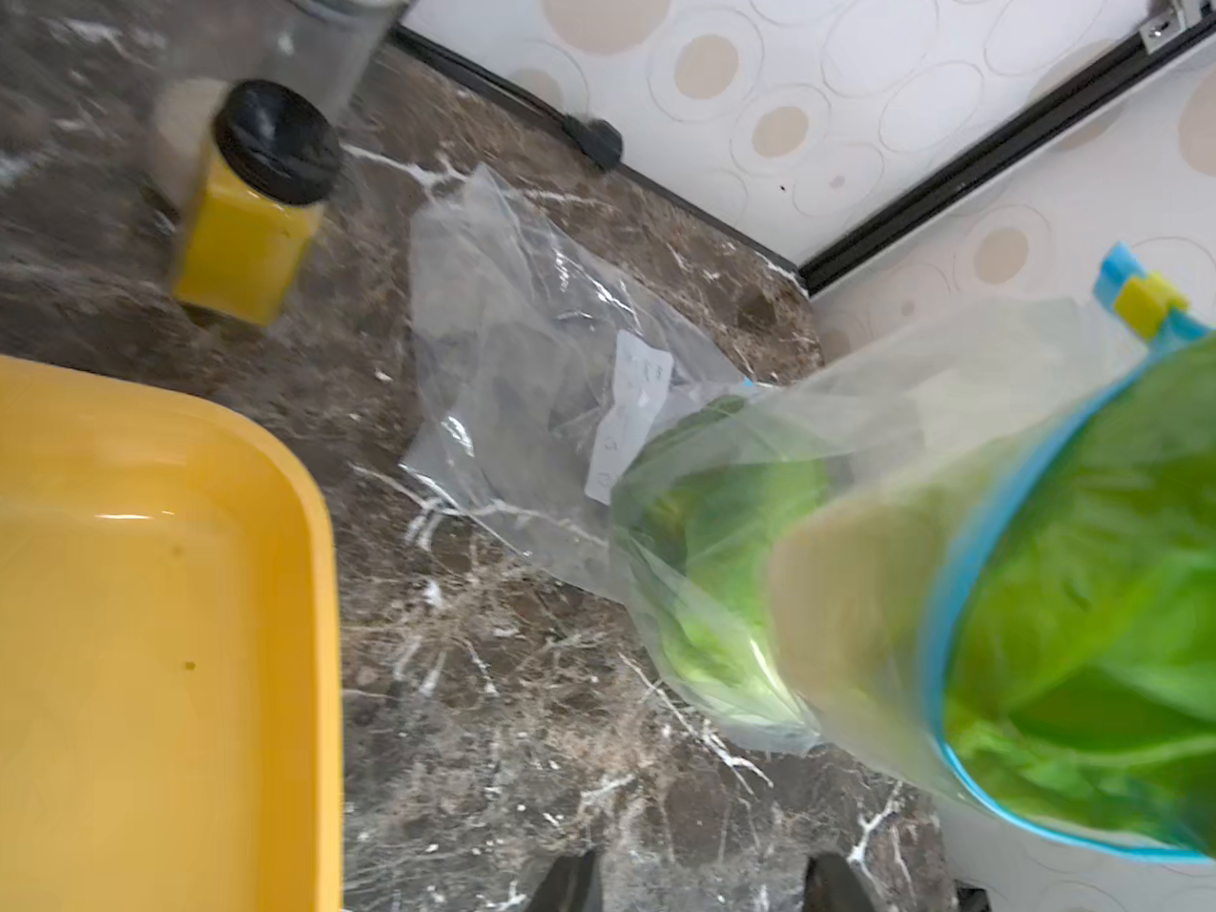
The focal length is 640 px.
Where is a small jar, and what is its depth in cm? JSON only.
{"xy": [276, 153], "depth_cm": 24.9}
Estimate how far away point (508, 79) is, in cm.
53.6
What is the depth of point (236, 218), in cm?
26.3
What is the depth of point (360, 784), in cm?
30.5
